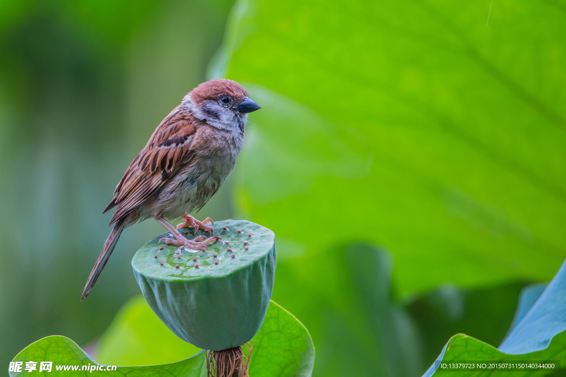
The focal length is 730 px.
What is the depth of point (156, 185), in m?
0.399
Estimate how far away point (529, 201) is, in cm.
52.0
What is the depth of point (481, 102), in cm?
50.6
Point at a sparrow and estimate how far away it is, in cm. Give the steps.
Location: (181, 166)
Edges: (82, 299), (240, 85)
Span in pixels = sqrt((240 - 82)^2 + (299 - 85)^2) = 266 px
True span ≈ 14.6 cm
Distance = focal length * true span / span in pixels = 730 * 14.6 / 266 = 40.1 cm
